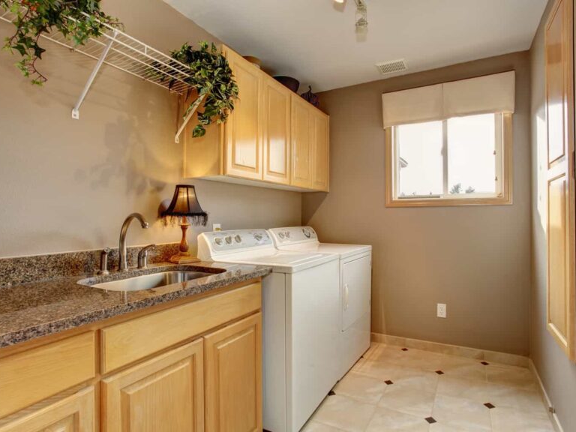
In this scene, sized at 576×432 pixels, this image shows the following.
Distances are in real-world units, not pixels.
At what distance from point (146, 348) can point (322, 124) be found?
2.55m

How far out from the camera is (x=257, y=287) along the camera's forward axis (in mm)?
1737

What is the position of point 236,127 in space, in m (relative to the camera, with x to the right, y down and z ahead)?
(-0.31, -0.53, 2.07)

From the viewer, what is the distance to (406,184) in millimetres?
3064

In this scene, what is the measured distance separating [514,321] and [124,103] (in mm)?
3075

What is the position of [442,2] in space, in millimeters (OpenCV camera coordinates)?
(925, -1278, 1999)

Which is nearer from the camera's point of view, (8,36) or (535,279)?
(8,36)

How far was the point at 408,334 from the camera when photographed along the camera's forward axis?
2.97 meters

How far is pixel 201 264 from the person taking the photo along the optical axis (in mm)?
1920

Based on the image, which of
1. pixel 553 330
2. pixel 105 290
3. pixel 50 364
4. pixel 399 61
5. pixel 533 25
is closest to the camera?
pixel 50 364

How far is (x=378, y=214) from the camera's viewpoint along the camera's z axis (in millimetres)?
3105

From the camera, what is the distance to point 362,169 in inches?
125

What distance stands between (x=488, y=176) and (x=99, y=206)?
276cm

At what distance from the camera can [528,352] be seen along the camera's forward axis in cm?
255

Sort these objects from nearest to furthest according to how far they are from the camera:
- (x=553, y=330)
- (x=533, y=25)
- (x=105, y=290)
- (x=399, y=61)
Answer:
(x=105, y=290), (x=553, y=330), (x=533, y=25), (x=399, y=61)

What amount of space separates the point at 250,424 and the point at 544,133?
7.34 feet

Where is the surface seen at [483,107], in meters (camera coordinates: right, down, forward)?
(1.54, -0.85, 2.61)

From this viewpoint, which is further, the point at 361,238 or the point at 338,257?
the point at 361,238

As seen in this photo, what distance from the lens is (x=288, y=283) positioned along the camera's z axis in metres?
1.78

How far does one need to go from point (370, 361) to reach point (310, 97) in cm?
232

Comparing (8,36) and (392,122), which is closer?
(8,36)

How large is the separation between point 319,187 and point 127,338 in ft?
7.50

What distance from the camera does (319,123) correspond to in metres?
3.12
